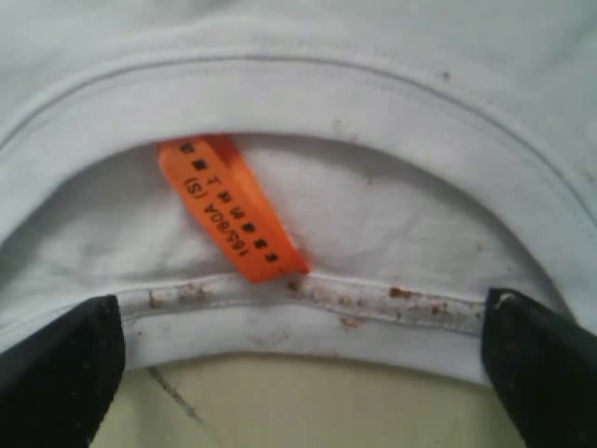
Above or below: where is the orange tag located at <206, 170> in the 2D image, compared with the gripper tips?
In the 2D image, the orange tag located at <206, 170> is above the gripper tips.

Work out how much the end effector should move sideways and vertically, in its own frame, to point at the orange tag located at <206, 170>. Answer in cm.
You'd move 2.3 centimetres to the left and 4.0 centimetres up.

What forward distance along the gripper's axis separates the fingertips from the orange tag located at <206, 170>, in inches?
Estimated 0.2 inches.

